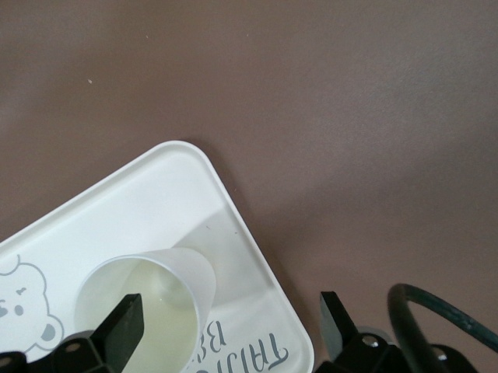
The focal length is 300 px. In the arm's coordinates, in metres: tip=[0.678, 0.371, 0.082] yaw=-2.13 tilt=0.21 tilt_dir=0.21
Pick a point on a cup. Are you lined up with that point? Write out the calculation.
Cup: pixel (170, 345)
Where the gripper would land: (251, 264)
Error right in the picture ~ -0.049 m
Error up in the picture ~ -0.045 m
Picture right, in the arm's axes = (cos(yaw), sin(yaw)) = (cos(-2.13), sin(-2.13)) = (-0.531, -0.848)
Picture up, in the arm's axes = (-sin(yaw), cos(yaw)) = (0.848, -0.531)
Move = error right * picture right + error up * picture up = -0.049 * (-0.531, -0.848) + (-0.045) * (0.848, -0.531) = (-0.012, 0.065) m
New position = tip + move = (0.678, 0.371) + (-0.012, 0.065) = (0.666, 0.436) m
Distance to move = sqrt((-0.012)**2 + 0.065**2) = 0.066 m
Lined up (within 0.02 m)? 0.066 >= 0.02, so no
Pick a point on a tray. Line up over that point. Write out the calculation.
Tray: pixel (166, 200)
Where the gripper would land: (251, 264)
Error right in the picture ~ -0.070 m
Error up in the picture ~ 0.053 m
Picture right, in the arm's axes = (cos(yaw), sin(yaw)) = (cos(-2.13), sin(-2.13)) = (-0.531, -0.848)
Picture up, in the arm's axes = (-sin(yaw), cos(yaw)) = (0.848, -0.531)
Move = error right * picture right + error up * picture up = -0.070 * (-0.531, -0.848) + 0.053 * (0.848, -0.531) = (0.082, 0.031) m
New position = tip + move = (0.678, 0.371) + (0.082, 0.031) = (0.760, 0.402) m
Distance to move = sqrt(0.082**2 + 0.031**2) = 0.088 m
Lined up before the move (within 0.02 m)? 0.088 >= 0.02, so no
